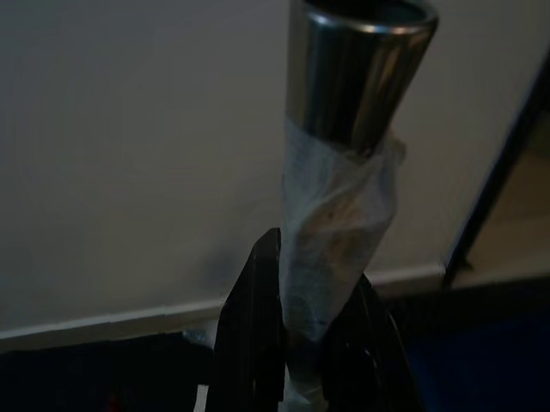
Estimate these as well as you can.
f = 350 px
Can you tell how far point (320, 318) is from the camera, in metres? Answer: Estimated at 0.063 metres.
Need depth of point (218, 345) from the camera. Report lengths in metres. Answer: 0.063 metres from the camera.
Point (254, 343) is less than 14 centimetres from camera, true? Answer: Yes.
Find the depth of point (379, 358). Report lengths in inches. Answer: 2.4 inches.
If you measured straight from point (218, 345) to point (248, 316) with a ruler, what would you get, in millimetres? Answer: About 7 millimetres apart.
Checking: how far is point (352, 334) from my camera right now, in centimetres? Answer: Estimated at 6.3 centimetres.
